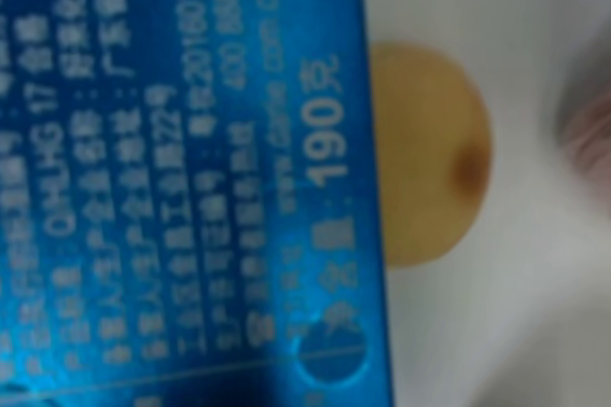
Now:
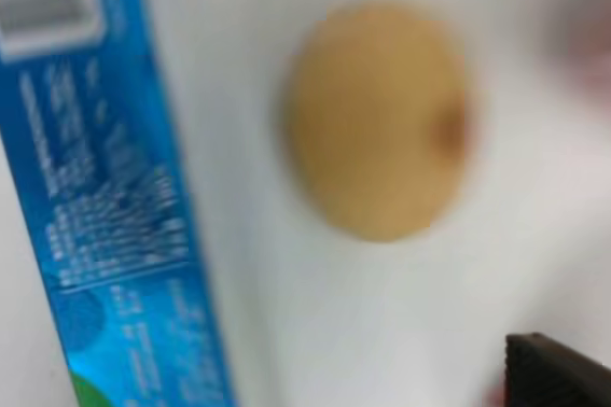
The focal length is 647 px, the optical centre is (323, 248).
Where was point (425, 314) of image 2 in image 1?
[490, 311]
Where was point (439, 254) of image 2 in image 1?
[527, 249]
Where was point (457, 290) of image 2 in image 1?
[533, 294]
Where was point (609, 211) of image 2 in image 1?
out of view
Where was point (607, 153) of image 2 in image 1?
out of view
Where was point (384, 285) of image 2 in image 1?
[457, 267]
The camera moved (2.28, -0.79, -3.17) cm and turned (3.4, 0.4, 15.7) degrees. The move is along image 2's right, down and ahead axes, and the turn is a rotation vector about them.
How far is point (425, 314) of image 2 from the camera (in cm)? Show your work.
Same point in image 1: (490, 311)
Lens distortion: small
Without the rotation = (490, 311) rotated by (-3.4, -0.4, -15.7) degrees = (502, 302)
Shift in x = 502 - 425 = 77 px
Pixels from centre = 502 - 323 = 179 px
Depth = (focal length * move right - pixels from centre * move ahead) / shift = (647 * 2.28 - 179 * (-3.17)) / 77 = (1475.16 - (-567.43)) / 77 = 2042.59 / 77 = 26.5 cm
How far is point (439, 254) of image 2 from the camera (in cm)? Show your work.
Same point in image 1: (527, 249)
Lens distortion: small
Without the rotation = (527, 249) rotated by (-3.4, -0.4, -15.7) degrees = (520, 232)
Shift in x = 520 - 439 = 81 px
Pixels from centre = 520 - 323 = 197 px
Depth = (focal length * move right - pixels from centre * move ahead) / shift = (647 * 2.28 - 197 * (-3.17)) / 81 = (1475.16 - (-624.49)) / 81 = 2099.65 / 81 = 25.9 cm
